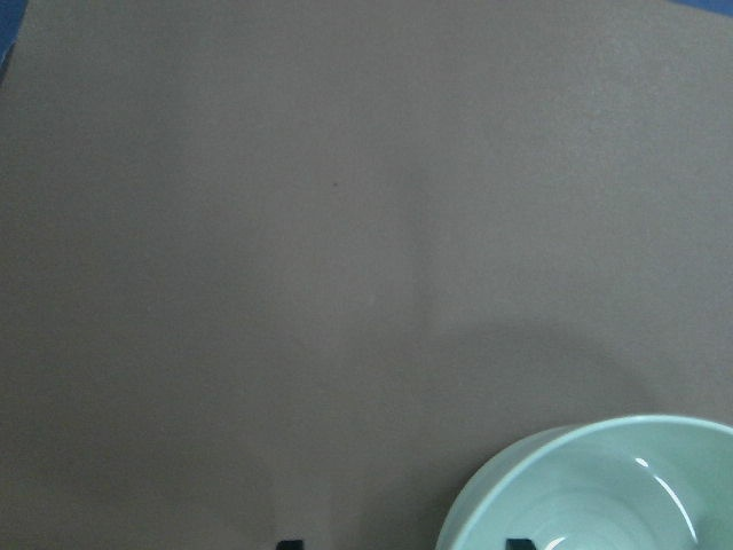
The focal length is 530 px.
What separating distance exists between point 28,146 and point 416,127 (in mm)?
128

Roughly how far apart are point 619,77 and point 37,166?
0.659ft

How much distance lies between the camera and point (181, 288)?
172 mm

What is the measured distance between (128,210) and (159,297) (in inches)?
1.19

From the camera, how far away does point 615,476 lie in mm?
169

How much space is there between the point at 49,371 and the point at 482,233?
0.147 m

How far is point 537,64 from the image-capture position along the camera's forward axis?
7.39 inches

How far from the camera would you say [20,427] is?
0.541ft

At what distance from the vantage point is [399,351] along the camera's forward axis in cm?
17.5

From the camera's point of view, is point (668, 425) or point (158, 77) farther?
point (158, 77)

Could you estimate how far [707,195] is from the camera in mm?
188

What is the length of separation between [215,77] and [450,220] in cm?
9.3

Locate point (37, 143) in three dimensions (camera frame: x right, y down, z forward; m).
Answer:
(-0.108, -0.044, 0.173)

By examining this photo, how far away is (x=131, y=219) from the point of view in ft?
0.568

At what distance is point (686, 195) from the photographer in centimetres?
18.7

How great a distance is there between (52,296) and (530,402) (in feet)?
0.521

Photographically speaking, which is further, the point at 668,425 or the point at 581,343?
the point at 581,343

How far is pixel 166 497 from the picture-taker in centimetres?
16.6

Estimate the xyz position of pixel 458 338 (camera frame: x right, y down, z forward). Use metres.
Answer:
(0.030, 0.020, 0.177)

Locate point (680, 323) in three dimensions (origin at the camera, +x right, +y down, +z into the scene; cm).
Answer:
(10.8, 1.6, 18.3)
